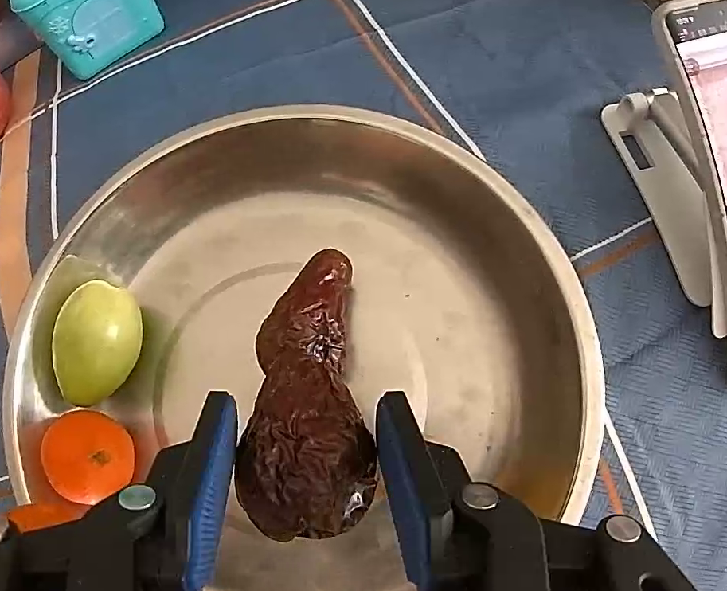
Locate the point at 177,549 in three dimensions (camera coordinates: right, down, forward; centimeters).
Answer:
(-2.8, 4.0, 6.5)

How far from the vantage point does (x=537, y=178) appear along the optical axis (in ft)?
0.671

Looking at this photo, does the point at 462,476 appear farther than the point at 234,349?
No

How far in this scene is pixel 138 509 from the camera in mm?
70

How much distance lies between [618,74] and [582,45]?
1.05 inches

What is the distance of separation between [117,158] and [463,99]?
177 mm

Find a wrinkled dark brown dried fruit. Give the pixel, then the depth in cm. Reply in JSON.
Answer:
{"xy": [308, 467], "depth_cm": 10.7}

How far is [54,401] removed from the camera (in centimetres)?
17.3

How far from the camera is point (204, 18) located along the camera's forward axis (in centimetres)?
25.8

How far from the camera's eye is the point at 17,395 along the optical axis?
0.530 feet

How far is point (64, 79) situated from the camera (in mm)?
257

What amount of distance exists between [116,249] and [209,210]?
0.149 feet

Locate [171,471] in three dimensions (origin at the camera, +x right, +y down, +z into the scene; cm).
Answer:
(-3.5, 3.3, 8.2)

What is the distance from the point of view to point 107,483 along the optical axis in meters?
0.154

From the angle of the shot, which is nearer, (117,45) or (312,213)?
(312,213)

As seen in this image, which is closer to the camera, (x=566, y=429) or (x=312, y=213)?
(x=566, y=429)

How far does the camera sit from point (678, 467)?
6.34 inches

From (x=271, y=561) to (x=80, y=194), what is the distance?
195mm
